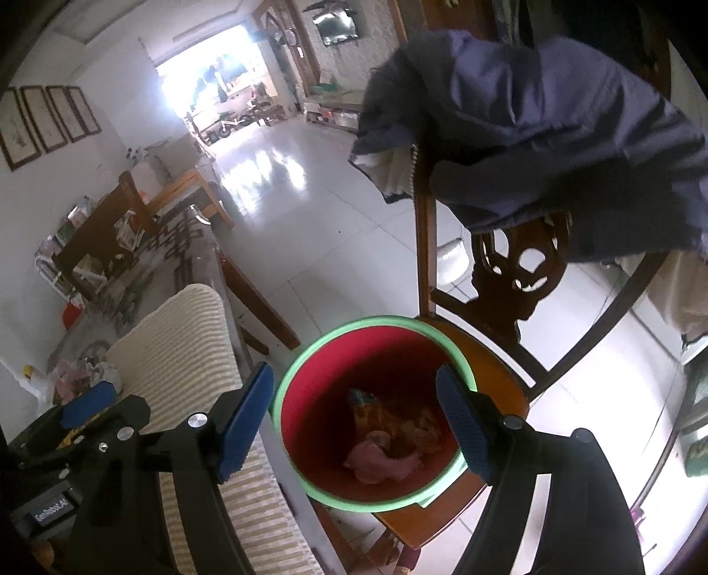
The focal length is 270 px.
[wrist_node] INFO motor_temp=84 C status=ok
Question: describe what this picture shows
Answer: A gripper with blue pads is held around a red, green-rimmed tub on a wooden chair beside a table, in a room with a shiny tiled floor and a bright opening at the far end.

Question: Check whether the distance from the camera to the floor near column 310, row 230 is below 2000 mm.
Answer: Yes

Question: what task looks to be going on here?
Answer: Handling a tub on a chair

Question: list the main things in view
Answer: A red tub with a pale green rim, wooden chairs, dark draped fabric, a table with a woven mat, framed pictures, a wall-mounted screen and black gripper jaws.

Question: What's the range from the camera to the blue jacket near column 553, row 133? (in millimeters)
Answer: 170 mm

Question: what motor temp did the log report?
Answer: The log reported a motor temp of 84 C.

Question: Need depth of the point at column 240, row 272 from the camera. (in millimeters)
Answer: 796 mm

Question: The carved wooden chair near column 509, row 274 — depth? (in millimeters)
Answer: 378 mm

